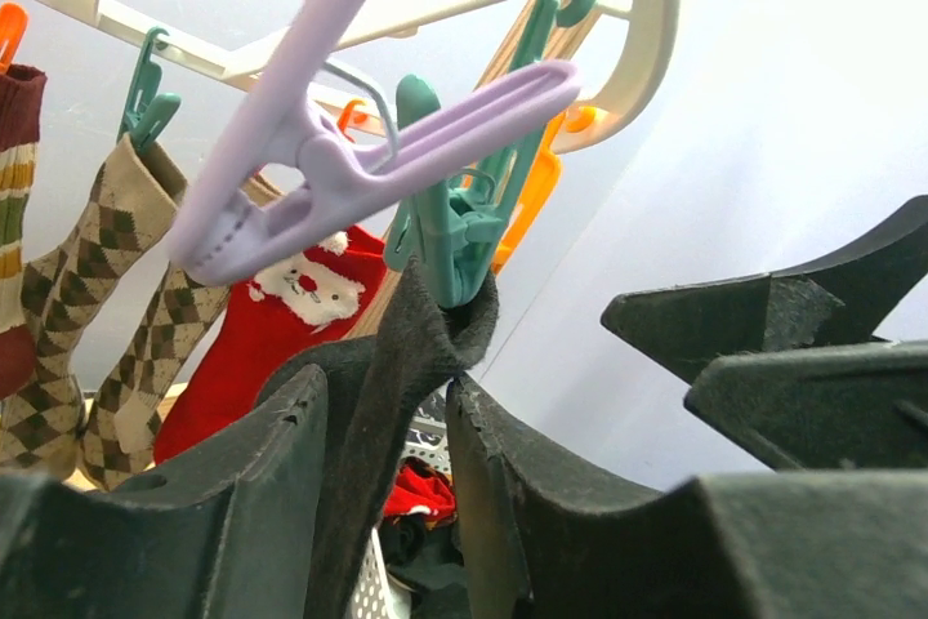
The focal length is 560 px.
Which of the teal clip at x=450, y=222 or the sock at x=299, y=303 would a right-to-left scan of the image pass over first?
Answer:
The teal clip.
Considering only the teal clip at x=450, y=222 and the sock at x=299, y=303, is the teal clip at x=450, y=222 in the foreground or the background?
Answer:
The foreground.
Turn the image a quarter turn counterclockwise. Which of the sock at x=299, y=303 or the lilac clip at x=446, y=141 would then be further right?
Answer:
The sock.
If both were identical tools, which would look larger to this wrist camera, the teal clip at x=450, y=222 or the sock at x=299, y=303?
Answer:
The teal clip.
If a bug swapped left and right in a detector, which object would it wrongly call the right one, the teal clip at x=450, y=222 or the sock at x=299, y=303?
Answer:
The sock.
